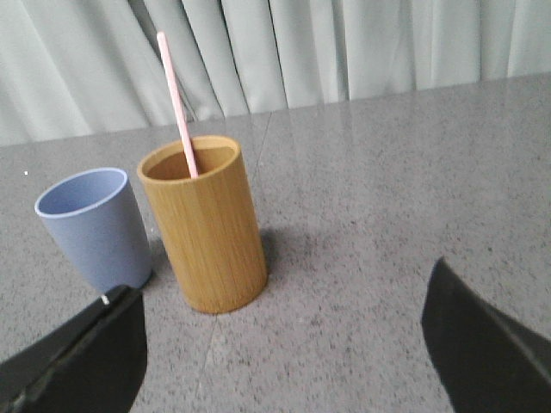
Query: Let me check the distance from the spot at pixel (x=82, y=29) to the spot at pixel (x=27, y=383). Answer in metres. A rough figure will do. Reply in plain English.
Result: ~0.77 meters
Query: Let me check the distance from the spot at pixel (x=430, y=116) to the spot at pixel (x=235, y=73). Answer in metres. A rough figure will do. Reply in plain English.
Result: ~0.33 meters
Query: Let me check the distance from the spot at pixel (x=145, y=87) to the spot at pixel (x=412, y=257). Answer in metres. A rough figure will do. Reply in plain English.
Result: ~0.59 meters
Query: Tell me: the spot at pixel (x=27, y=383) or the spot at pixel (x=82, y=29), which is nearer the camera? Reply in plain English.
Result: Going with the spot at pixel (x=27, y=383).
